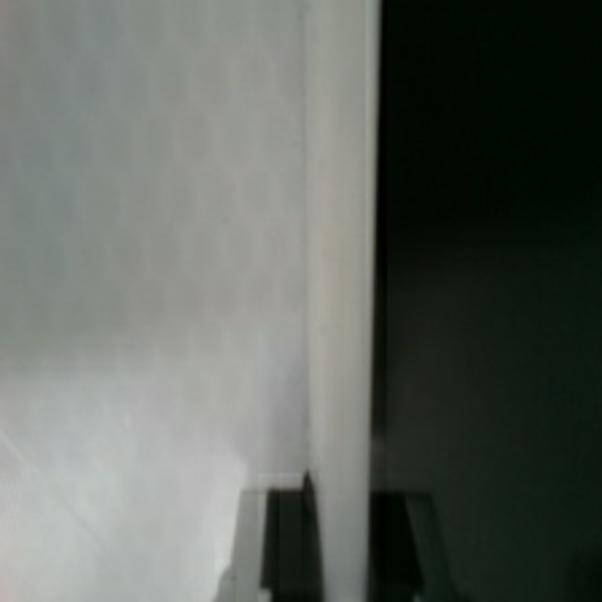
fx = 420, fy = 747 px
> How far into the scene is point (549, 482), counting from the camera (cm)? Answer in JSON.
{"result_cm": 10.7}
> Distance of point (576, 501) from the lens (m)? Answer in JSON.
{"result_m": 0.109}
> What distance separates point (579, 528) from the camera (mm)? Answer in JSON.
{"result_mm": 110}
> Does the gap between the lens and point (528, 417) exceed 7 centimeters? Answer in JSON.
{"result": true}
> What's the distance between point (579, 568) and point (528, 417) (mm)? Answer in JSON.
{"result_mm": 33}
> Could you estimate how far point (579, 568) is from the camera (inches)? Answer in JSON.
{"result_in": 4.5}
